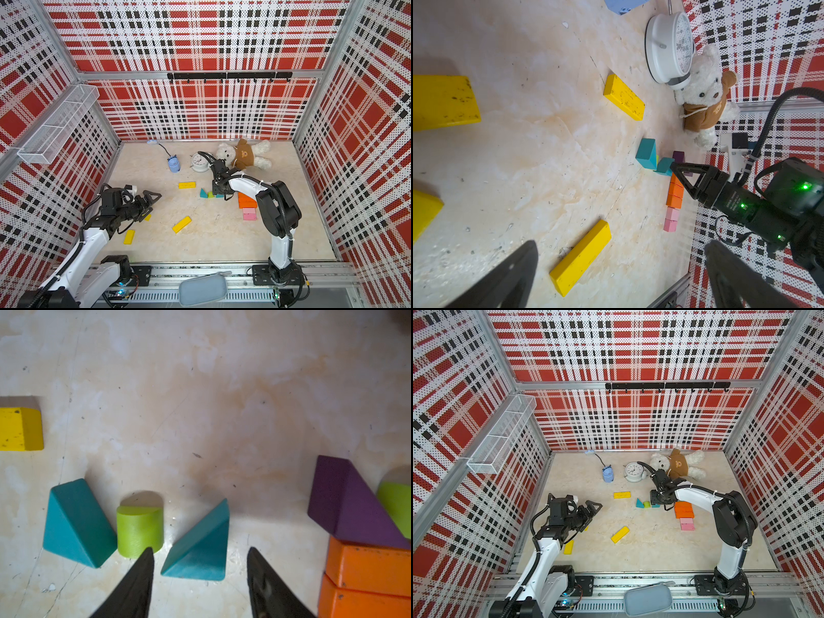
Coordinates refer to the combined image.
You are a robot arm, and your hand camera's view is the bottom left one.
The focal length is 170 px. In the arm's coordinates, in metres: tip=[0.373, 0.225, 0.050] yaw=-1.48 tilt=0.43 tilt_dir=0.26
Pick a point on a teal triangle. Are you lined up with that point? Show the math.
Teal triangle: at (203, 557)
Where the gripper would land: (200, 550)
Gap right in the picture ≈ 0.002 m
Gap up in the picture ≈ -0.004 m
Picture right, in the arm's axes = (cos(yaw), sin(yaw)) = (cos(-1.48), sin(-1.48)) = (0.091, -0.996)
Picture up, in the arm's axes = (-sin(yaw), cos(yaw)) = (0.996, 0.091)
Move = gap right × picture right + gap up × picture up = 0.002 × (0.091, -0.996) + (-0.004) × (0.996, 0.091) = (-0.004, -0.002) m
Target = tip + move = (0.373, 0.225) + (-0.004, -0.002) = (0.369, 0.223) m
Length of the move = √((-0.004)² + (-0.002)²) = 0.004 m
Lined up (within 0.02 m)? 0.004 < 0.02, so yes
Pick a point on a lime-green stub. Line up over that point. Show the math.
Lime-green stub: at (139, 531)
Where the gripper would land: (200, 550)
Gap right in the picture ≈ -0.044 m
Gap up in the picture ≈ 0.004 m
Picture right, in the arm's axes = (cos(yaw), sin(yaw)) = (cos(-1.48), sin(-1.48)) = (0.091, -0.996)
Picture up, in the arm's axes = (-sin(yaw), cos(yaw)) = (0.996, 0.091)
Move = gap right × picture right + gap up × picture up = -0.044 × (0.091, -0.996) + 0.004 × (0.996, 0.091) = (0.000, 0.044) m
Target = tip + move = (0.373, 0.225) + (0.000, 0.044) = (0.373, 0.269) m
Length of the move = √(0.000² + 0.044²) = 0.044 m
Lined up already (within 0.02 m)? 0.044 ≥ 0.02, so no
